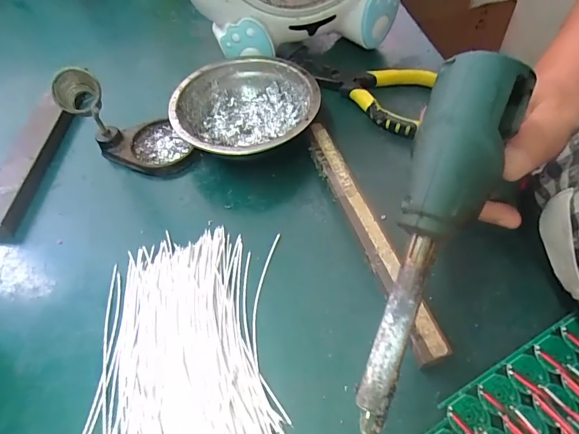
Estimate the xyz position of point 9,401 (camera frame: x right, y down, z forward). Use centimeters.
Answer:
(-17.5, 11.5, 23.7)

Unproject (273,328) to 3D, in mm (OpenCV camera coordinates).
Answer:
(-11, 75, 259)

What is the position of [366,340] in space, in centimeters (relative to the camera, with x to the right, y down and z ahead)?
(4.9, 7.9, 24.8)

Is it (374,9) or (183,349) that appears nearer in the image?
(183,349)

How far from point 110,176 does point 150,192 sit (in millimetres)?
46

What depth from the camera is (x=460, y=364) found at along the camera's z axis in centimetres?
23.8

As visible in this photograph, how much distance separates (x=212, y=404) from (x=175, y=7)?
444mm

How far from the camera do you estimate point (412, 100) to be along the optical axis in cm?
38.2

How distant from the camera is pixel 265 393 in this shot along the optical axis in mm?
233

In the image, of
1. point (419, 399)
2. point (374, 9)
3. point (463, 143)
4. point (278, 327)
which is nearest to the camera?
point (463, 143)

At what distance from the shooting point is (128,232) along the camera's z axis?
306 mm

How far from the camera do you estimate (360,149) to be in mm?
349

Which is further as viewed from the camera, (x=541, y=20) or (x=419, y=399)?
(x=541, y=20)

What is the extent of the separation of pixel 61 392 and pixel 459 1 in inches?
35.21

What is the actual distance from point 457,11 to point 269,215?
0.726 metres

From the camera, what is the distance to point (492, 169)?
0.177 meters

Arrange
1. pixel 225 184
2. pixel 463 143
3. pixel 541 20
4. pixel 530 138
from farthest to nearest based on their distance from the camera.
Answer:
pixel 541 20
pixel 225 184
pixel 530 138
pixel 463 143

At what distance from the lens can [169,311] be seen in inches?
9.98

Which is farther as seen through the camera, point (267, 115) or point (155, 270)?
point (267, 115)

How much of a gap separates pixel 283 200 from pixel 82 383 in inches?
7.50

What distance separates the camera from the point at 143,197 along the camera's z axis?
326mm

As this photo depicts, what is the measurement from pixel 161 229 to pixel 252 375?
135 millimetres

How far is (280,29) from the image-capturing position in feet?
1.231
